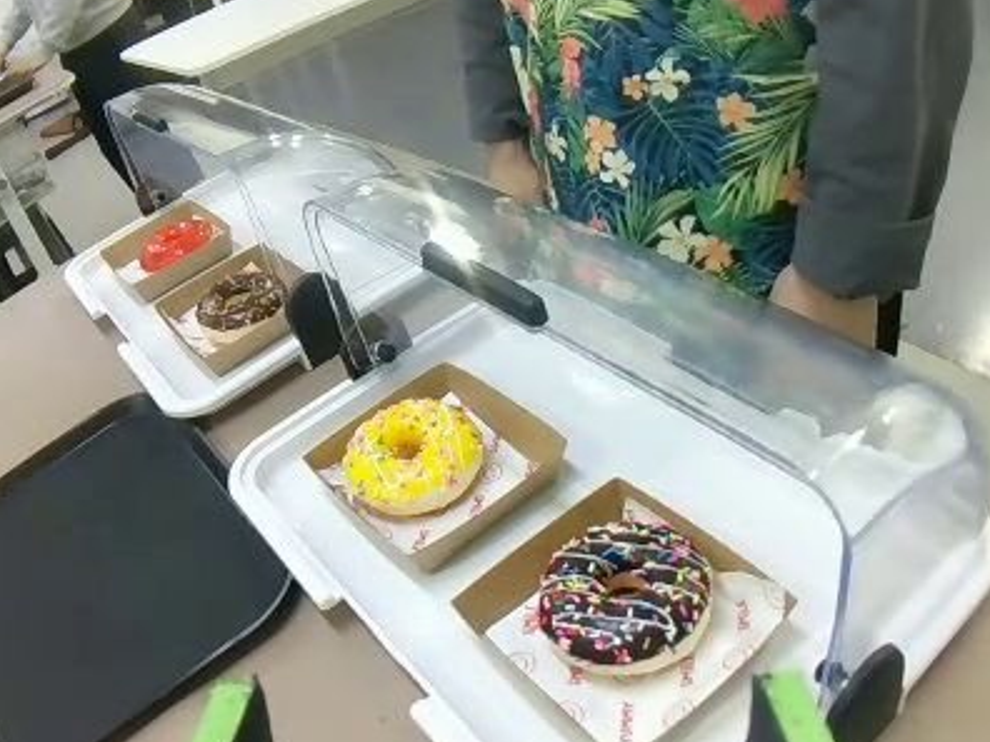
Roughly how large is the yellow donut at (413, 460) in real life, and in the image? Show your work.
Physical size: about 9.3 cm
Opposite edges: (346, 458), (481, 458)
Apparent size = 481 - 346 = 135 px
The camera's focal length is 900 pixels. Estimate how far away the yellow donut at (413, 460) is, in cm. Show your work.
Depth = focal length * physical size / apparent size = 900 * 9.3 / 135 = 62.0 cm
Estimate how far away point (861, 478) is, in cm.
32.7
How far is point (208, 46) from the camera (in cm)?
173.2
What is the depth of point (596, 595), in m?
0.471
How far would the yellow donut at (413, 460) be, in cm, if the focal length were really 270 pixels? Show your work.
Depth = focal length * physical size / apparent size = 270 * 9.3 / 135 = 18.6 cm
